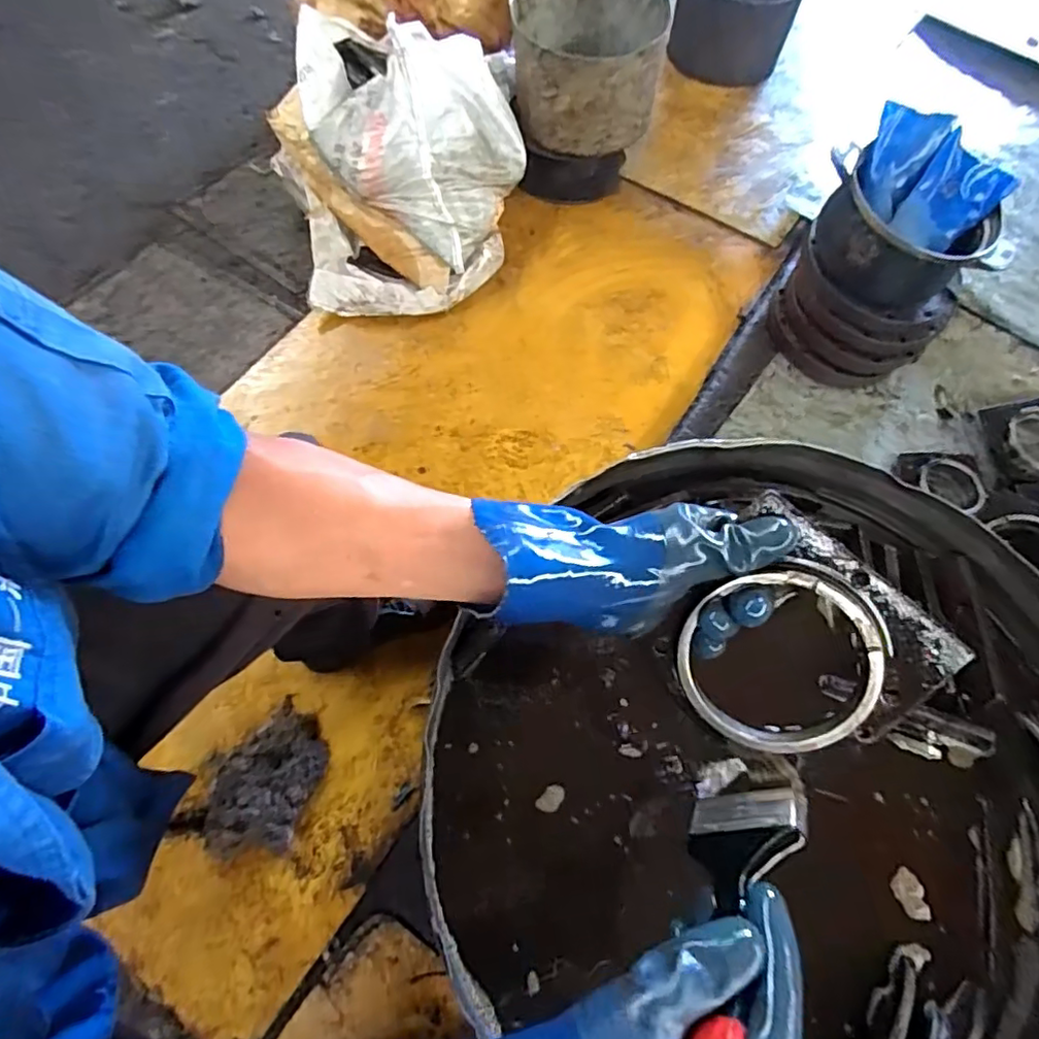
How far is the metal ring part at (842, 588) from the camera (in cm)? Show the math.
Opposite edges: (741, 576), (974, 758)
True size ≈ 18.6 cm
Size in the image = sqrt((974 - 741)^2 + (758 - 576)^2) = 296 px
Focal length ≈ 620 px
Distance = focal length * true size / size in the image = 620 * 18.6 / 296 = 39.0 cm
